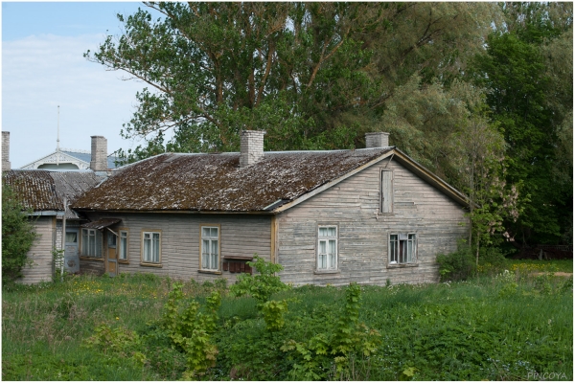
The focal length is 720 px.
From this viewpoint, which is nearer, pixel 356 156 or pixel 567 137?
pixel 356 156

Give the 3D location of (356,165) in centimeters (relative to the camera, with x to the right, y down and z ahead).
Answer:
(241, -91, 2483)

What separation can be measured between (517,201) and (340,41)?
1595cm

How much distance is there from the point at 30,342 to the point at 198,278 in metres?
12.9

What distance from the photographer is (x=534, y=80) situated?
129 feet

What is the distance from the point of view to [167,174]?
1188 inches

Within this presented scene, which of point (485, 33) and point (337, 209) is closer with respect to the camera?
point (337, 209)

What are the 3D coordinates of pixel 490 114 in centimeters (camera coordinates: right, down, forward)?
(1140, -434, 4025)

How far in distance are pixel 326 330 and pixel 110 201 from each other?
18.6 metres

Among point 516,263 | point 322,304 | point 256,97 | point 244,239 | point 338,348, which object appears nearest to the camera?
point 338,348

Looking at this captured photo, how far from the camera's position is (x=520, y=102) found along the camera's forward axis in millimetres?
40406

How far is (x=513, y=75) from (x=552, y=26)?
21.1 ft

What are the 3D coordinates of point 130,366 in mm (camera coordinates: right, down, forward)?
(-2425, 2707, 11078)

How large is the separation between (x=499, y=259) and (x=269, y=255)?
11621 mm

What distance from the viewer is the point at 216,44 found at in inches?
1582

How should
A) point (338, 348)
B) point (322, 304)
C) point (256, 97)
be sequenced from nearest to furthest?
1. point (338, 348)
2. point (322, 304)
3. point (256, 97)

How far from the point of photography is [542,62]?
3894 centimetres

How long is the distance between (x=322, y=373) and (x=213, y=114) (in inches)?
1232

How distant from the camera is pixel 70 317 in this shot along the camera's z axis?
14.9 m

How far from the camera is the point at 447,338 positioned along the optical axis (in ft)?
37.9

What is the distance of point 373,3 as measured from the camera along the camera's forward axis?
41.9m

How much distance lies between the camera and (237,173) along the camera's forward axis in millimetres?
27562

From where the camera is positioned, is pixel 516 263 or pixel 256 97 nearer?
pixel 516 263
